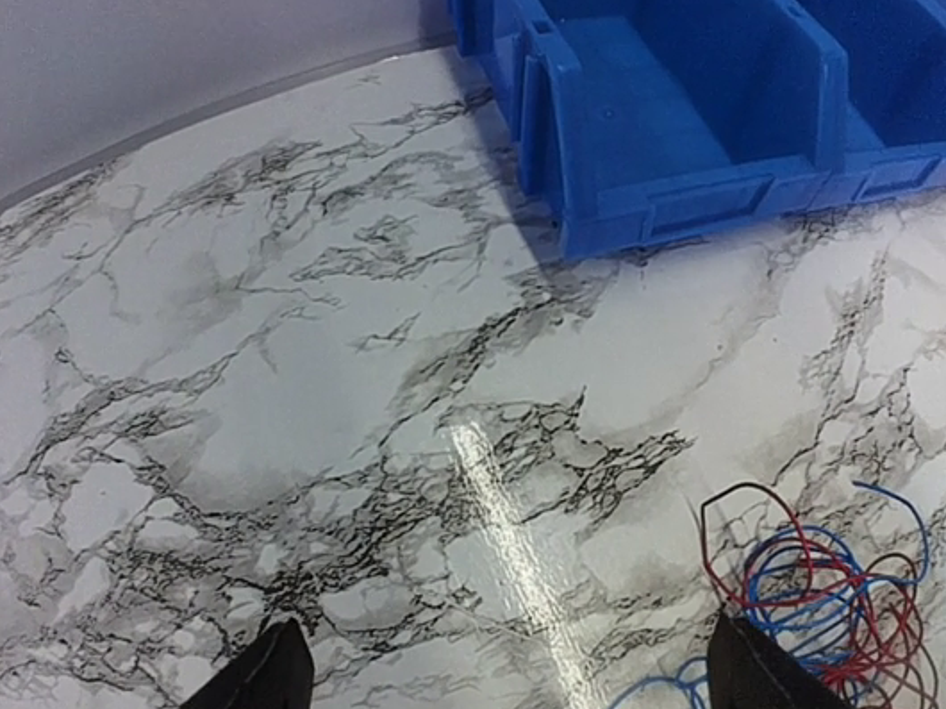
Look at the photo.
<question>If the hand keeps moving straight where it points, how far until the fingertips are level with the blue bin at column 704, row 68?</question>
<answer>12.8 inches</answer>
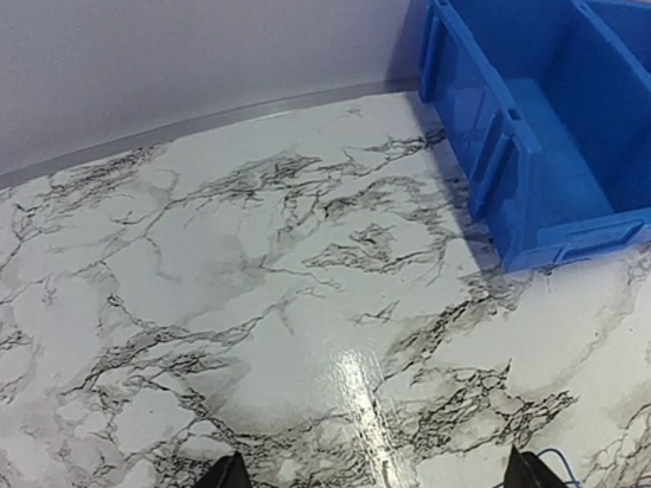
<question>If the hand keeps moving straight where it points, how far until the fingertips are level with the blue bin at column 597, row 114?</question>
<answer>13.0 inches</answer>
